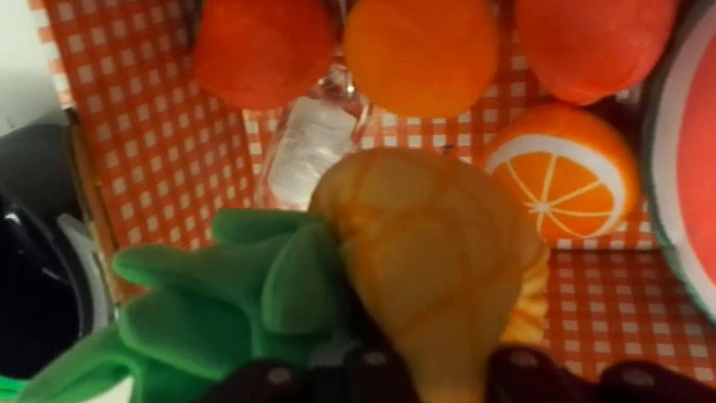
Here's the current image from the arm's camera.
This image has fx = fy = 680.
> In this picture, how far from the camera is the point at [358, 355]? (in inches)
5.0 in
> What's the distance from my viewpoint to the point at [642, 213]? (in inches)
11.8 in
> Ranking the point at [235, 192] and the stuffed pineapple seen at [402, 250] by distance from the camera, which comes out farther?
The point at [235, 192]
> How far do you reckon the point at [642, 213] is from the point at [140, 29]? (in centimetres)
21.7 cm
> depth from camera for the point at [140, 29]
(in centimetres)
25.6 cm
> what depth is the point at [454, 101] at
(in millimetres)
256 mm
